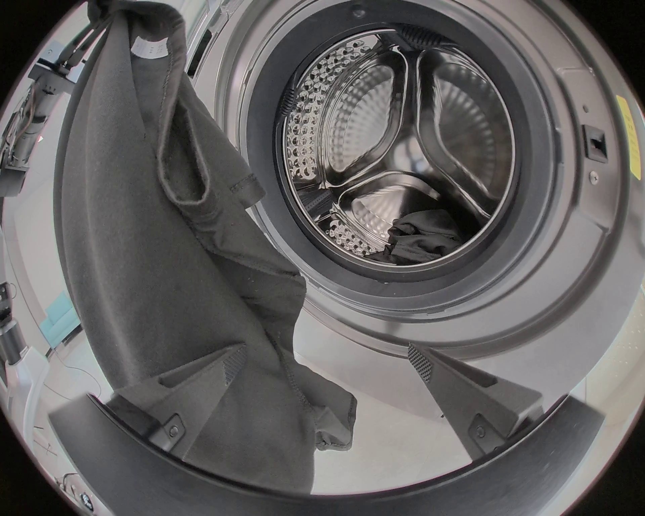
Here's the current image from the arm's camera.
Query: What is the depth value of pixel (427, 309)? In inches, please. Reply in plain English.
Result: Looking through the camera, pixel (427, 309) is about 5.8 in away.
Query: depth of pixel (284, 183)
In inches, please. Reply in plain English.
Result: The scene depth at pixel (284, 183) is 10.7 in.
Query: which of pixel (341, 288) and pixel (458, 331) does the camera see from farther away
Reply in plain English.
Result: Depth comparison of pixel (341, 288) and pixel (458, 331): the farther is pixel (341, 288).
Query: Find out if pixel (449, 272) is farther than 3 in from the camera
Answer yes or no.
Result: yes
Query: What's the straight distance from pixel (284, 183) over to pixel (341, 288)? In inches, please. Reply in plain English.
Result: The distance separating pixel (284, 183) and pixel (341, 288) is roughly 7.5 in.
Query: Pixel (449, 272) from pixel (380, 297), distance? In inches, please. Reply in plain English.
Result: A straight line from pixel (449, 272) to pixel (380, 297) would be 3.2 in long.
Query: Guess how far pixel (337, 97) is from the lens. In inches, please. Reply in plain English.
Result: Pixel (337, 97) is at a depth of 13.9 in.
